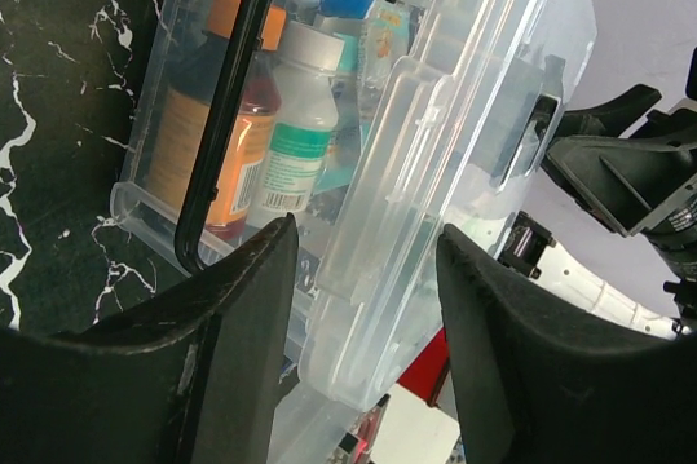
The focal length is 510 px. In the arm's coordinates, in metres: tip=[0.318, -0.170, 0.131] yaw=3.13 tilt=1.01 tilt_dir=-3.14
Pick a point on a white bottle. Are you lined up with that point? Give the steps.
White bottle: at (308, 51)
Going straight down, the gripper lands at: (363, 228)
Offset right in the image ≈ 0.049 m (measured in the arm's xy plane; from this camera angle, the point appears left of the landing spot)
Offset up in the image ≈ 0.011 m
Image right, in the arm's axes = (cos(yaw), sin(yaw)) = (cos(3.13), sin(3.13)) = (-1.000, 0.012)
Image up, in the arm's axes = (-sin(yaw), cos(yaw)) = (-0.012, -1.000)
Move = offset right × image right + offset up × image up = 0.049 × (-1.000, 0.012) + 0.011 × (-0.012, -1.000) = (-0.049, -0.010) m
Goal = tip + move = (0.318, -0.170) + (-0.049, -0.010) = (0.269, -0.180) m
Length of the move = √((-0.049)² + (-0.010)²) = 0.050 m
Lined up (within 0.02 m)? 0.050 ≥ 0.02, so no
